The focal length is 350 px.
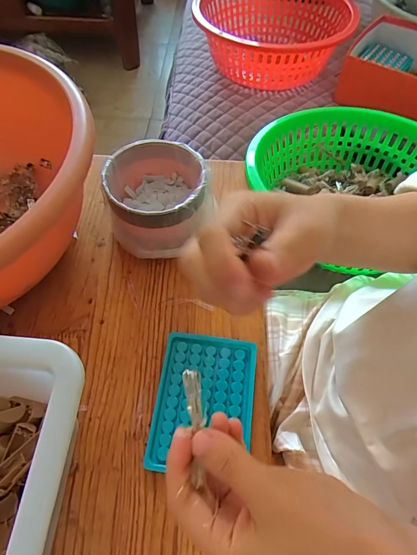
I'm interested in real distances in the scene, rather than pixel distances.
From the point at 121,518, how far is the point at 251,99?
723mm

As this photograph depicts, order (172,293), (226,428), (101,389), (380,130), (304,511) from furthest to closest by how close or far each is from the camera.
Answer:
(380,130)
(172,293)
(101,389)
(226,428)
(304,511)

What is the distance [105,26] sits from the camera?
138.2 centimetres

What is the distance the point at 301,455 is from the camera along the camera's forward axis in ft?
1.126

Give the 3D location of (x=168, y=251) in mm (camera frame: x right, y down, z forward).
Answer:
(-48, -31, 420)

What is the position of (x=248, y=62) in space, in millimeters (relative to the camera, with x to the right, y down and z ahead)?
(79, -425, 691)

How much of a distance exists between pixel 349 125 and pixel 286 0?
403mm

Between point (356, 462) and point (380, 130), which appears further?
point (380, 130)

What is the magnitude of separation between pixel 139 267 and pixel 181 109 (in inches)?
18.35

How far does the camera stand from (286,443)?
34.7 cm

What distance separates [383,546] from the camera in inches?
6.78

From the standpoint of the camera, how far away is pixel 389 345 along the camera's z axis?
0.871ft

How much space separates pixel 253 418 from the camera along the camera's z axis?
0.346 metres

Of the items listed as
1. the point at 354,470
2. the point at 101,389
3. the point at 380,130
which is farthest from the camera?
the point at 380,130

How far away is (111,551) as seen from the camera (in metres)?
0.290

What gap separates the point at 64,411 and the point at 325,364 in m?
0.257

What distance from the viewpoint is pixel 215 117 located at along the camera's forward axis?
0.701m

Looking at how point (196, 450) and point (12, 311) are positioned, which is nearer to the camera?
point (196, 450)

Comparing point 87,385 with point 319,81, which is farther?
point 319,81

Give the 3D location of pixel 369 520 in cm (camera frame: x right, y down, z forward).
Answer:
(8.5, 12.8, 18.5)

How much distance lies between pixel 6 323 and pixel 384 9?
98.8 centimetres

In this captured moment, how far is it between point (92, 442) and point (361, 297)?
31.2 cm

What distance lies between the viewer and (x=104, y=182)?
38.2 cm
